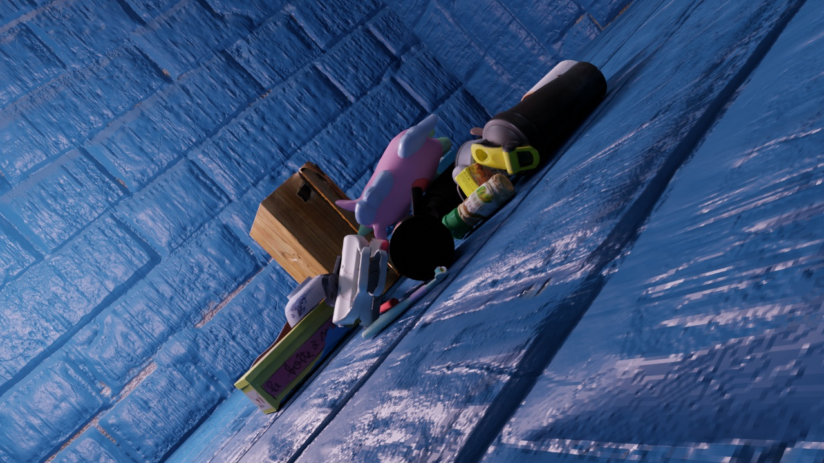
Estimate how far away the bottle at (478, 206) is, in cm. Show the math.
Edges: (449, 230), (510, 181)
True size parallel to the image plane ≈ 10.9 cm
Size in the image = √((510 − 449)² + (230 − 181)²) = 78 px
Focal length ≈ 590 px
Depth = focal length × true size ÷ size in the image = 590 × 10.9 ÷ 78 = 82.4 cm
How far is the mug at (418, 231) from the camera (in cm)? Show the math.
Edges: (419, 188), (419, 280)
True size parallel to the image plane ≈ 12.2 cm
Size in the image = 280 − 188 = 92 px
Depth = focal length × true size ÷ size in the image = 590 × 12.2 ÷ 92 = 78.2 cm
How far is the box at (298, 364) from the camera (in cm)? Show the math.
Edges: (333, 307), (250, 399)
True size parallel to the image plane ≈ 21.3 cm
Size in the image = √((333 − 250)² + (399 − 307)²) = 124 px
Depth = focal length × true size ÷ size in the image = 590 × 21.3 ÷ 124 = 101.3 cm
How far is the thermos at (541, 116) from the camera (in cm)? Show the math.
Edges: (457, 165), (589, 62)
True size parallel to the image plane ≈ 24.2 cm
Size in the image = √((589 − 457)² + (165 − 62)²) = 167 px
Depth = focal length × true size ÷ size in the image = 590 × 24.2 ÷ 167 = 85.5 cm
